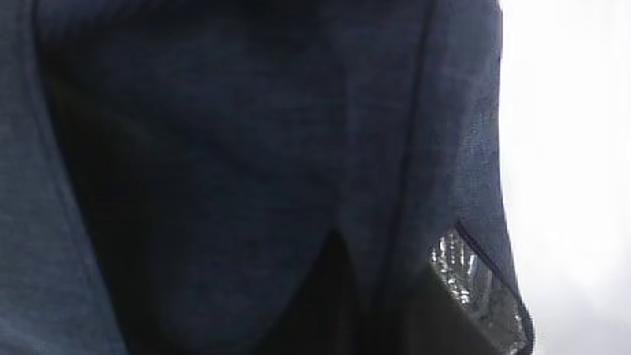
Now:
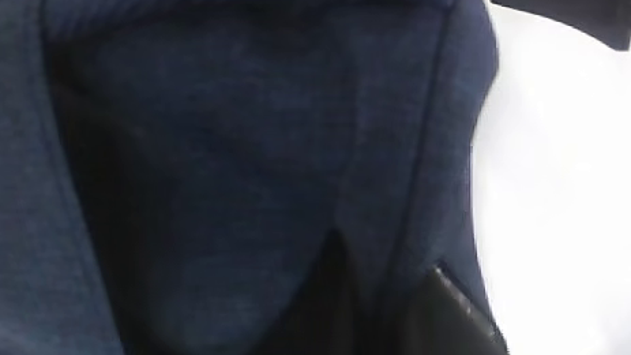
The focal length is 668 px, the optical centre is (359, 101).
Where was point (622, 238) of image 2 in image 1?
[566, 237]
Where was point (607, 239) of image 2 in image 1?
[551, 238]
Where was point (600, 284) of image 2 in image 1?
[544, 284]
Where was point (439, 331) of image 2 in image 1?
on the gripper
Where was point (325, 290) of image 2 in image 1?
on the gripper
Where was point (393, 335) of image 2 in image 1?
on the gripper
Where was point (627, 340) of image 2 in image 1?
[569, 339]
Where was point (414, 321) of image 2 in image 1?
on the gripper
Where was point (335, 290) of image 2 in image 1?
on the gripper
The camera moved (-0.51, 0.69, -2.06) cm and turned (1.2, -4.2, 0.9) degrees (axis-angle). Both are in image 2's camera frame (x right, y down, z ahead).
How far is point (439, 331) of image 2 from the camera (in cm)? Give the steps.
In image 1: it moves with the camera, so can't triangulate
Estimated depth ≈ 8.4 cm
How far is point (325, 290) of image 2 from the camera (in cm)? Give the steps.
In image 1: it moves with the camera, so can't triangulate
Estimated depth ≈ 9.3 cm
